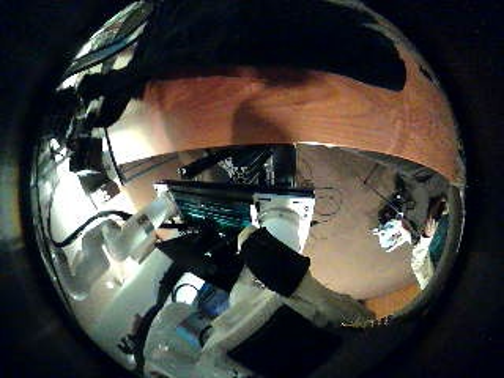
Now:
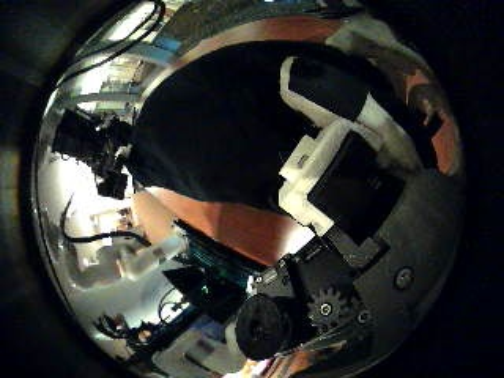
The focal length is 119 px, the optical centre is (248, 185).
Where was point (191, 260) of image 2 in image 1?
[185, 223]
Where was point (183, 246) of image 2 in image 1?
[171, 206]
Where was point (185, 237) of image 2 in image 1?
[170, 193]
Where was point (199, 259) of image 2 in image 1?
[192, 216]
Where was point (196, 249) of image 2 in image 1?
[187, 204]
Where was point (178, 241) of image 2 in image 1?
[165, 202]
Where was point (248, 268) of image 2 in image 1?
[244, 193]
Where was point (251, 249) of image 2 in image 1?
[227, 125]
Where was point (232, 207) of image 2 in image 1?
[190, 81]
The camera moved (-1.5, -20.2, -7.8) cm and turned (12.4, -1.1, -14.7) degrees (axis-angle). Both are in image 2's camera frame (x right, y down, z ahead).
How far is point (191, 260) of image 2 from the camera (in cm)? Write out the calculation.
In image 1: (185, 223)
Lens distortion: too large to triangulate
Estimated depth: about 52.6 cm
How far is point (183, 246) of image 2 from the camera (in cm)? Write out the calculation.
In image 1: (171, 206)
Lens distortion: too large to triangulate
Estimated depth: about 48.8 cm
